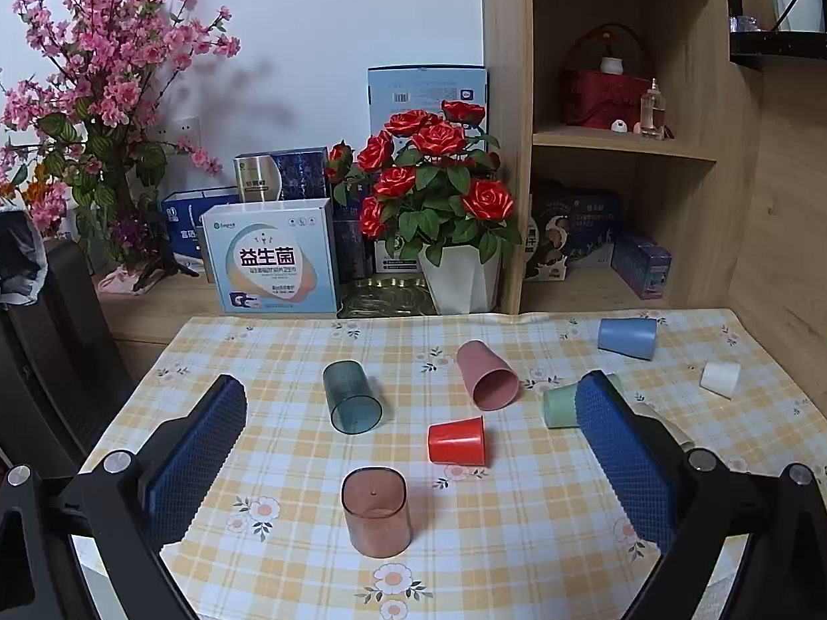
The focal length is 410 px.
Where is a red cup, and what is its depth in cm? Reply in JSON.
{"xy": [453, 442], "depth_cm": 45.0}
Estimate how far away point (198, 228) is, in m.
1.01
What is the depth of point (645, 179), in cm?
92.6
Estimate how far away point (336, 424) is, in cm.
51.6
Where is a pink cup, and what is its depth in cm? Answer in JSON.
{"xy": [490, 397], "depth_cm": 57.9}
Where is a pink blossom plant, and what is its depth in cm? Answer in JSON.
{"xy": [120, 46], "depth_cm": 66.8}
